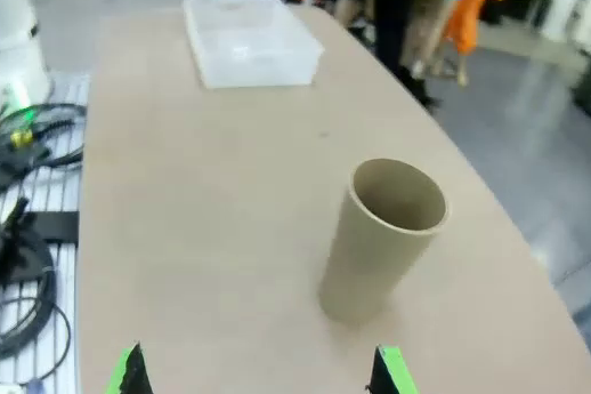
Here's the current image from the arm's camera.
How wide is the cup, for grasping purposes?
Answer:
2.8 in.
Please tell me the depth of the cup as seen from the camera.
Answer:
11.9 in.
